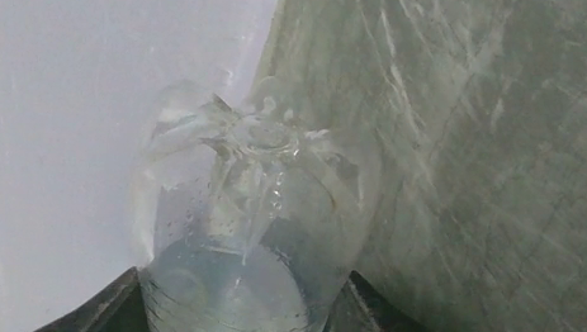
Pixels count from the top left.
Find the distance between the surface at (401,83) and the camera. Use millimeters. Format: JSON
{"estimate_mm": 135}
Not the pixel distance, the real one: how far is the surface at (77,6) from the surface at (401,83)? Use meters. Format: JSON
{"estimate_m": 0.094}
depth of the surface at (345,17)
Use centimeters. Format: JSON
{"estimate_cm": 15.1}
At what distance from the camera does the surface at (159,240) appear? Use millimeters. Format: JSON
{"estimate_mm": 122}
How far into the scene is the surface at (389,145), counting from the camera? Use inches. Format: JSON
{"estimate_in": 5.5}
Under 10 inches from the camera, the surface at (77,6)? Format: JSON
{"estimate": true}
